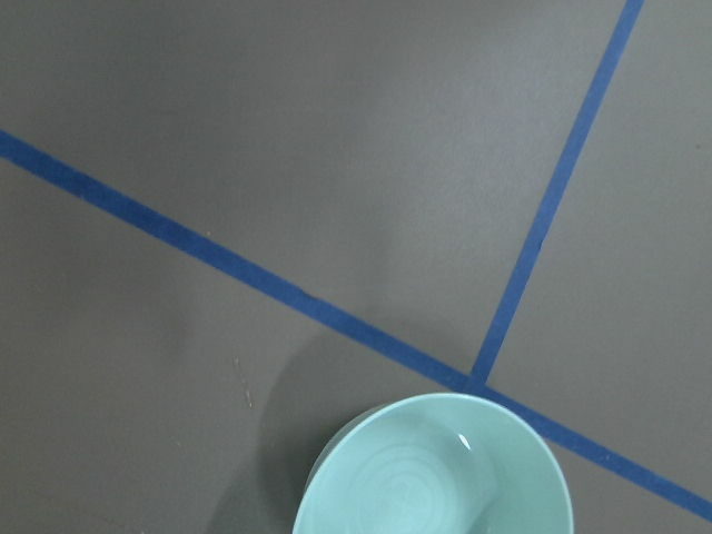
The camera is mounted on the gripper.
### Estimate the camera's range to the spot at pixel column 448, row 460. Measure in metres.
Maybe 0.244 m.

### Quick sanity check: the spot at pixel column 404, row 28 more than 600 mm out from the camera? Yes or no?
no

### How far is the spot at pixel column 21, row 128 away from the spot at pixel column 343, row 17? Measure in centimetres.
I get 15.3 cm.

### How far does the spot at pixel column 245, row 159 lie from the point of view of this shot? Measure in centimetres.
Estimated at 23.7 cm.

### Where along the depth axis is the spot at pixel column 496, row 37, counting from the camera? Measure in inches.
Maybe 10.7 in.

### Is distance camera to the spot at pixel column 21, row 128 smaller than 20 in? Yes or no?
yes

